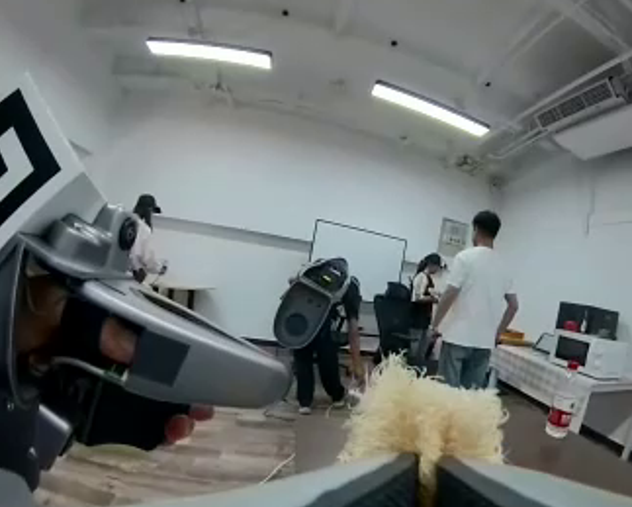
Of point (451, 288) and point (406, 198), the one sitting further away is point (406, 198).
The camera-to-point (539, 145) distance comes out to three hundred forty-four centimetres.
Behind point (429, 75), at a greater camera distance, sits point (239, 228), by one hundred five centimetres.
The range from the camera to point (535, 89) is two hundred seventy-four centimetres.
